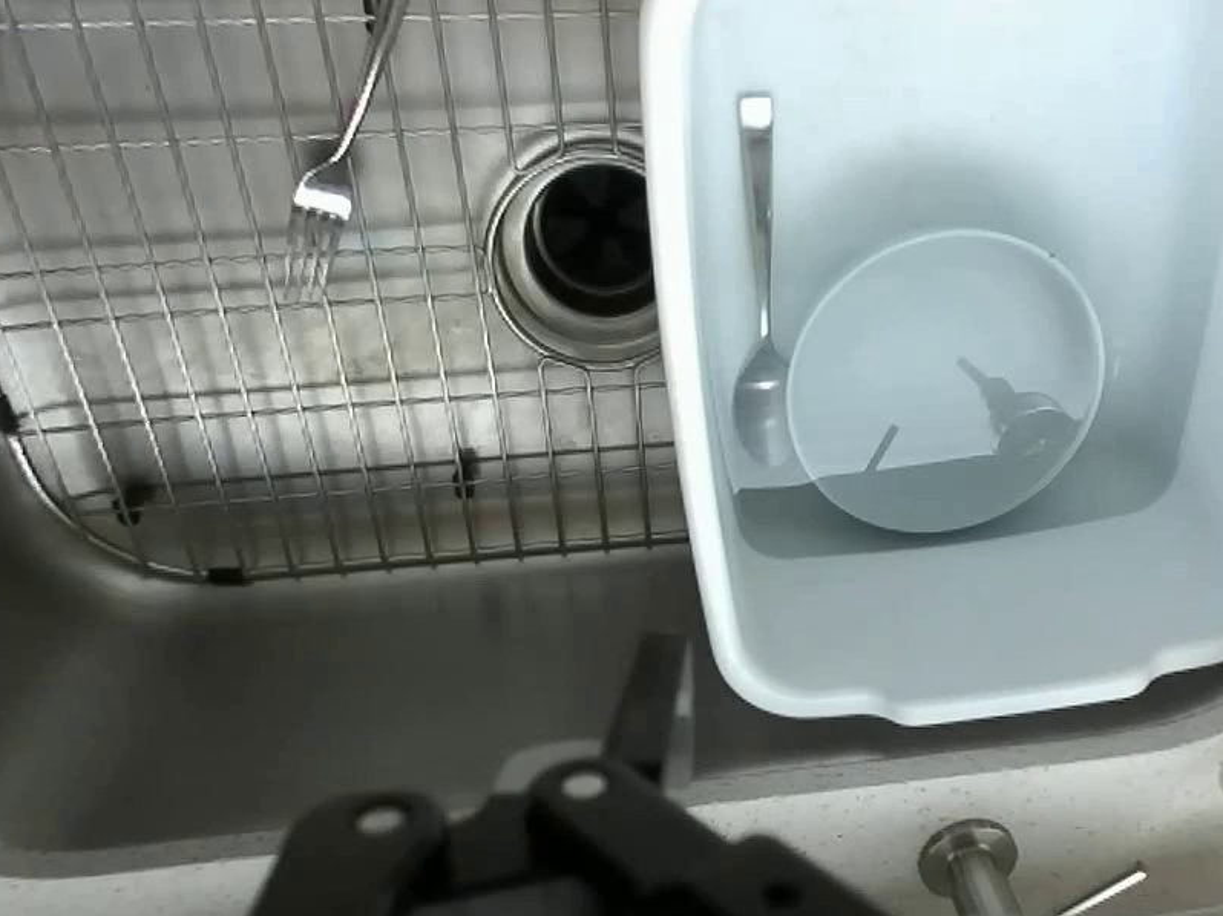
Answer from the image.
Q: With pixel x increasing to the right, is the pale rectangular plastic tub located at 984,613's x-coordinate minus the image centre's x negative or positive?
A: Positive
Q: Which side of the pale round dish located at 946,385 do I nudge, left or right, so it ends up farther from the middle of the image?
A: Left
